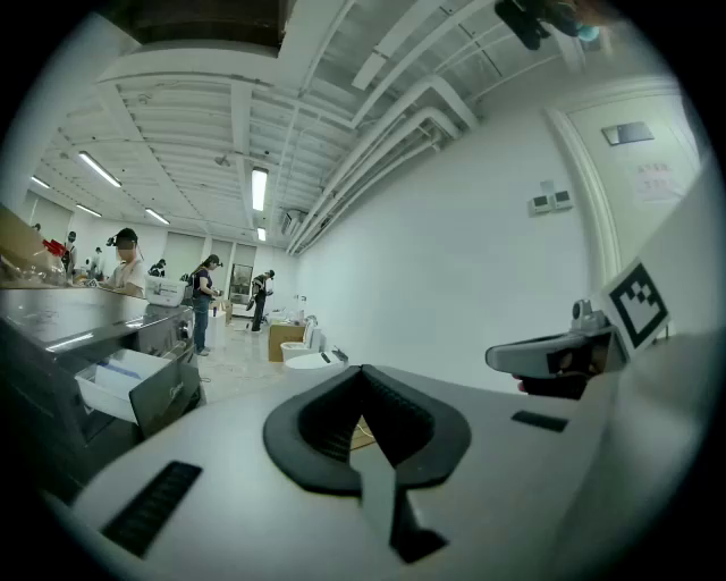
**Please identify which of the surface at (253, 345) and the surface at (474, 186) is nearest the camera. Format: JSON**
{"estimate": "surface at (474, 186)"}

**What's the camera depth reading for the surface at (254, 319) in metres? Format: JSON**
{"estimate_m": 3.71}

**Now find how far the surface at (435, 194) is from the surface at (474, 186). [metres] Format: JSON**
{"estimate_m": 0.33}

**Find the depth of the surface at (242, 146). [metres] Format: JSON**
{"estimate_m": 1.32}

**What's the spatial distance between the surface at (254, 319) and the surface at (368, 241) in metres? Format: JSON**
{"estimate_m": 3.45}

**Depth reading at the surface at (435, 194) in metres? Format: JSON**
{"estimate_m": 1.15}

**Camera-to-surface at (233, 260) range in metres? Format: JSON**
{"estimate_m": 4.26}

